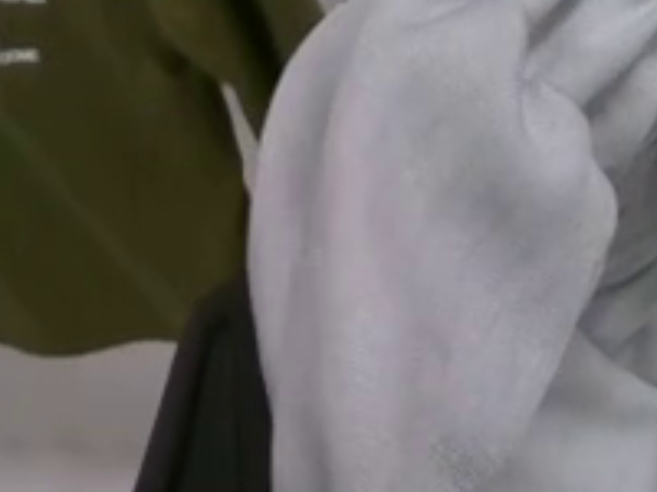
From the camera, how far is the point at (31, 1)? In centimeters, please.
approx. 59.0 cm
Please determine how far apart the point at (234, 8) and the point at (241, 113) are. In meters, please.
approx. 0.094 m
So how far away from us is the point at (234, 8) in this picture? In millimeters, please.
approx. 566 mm
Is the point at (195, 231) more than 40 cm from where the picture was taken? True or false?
true
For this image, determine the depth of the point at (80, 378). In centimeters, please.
approx. 141.1 cm
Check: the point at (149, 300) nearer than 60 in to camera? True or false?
true
